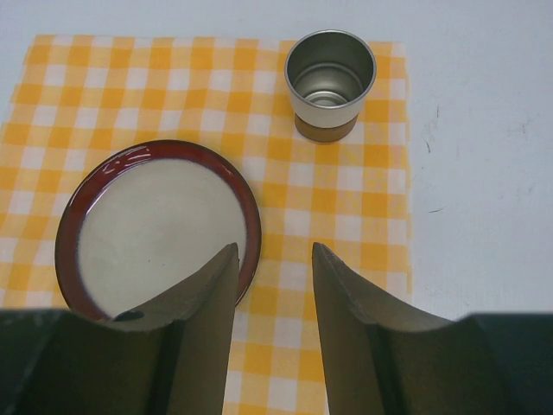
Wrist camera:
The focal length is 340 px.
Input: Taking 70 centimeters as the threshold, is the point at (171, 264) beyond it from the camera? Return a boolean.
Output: False
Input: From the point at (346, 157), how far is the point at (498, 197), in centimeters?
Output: 15.4
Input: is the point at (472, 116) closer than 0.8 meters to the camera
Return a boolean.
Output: True
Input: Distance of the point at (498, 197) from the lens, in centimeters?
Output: 32.9
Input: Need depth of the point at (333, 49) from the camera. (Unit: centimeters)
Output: 31.0
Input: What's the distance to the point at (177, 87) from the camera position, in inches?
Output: 15.1
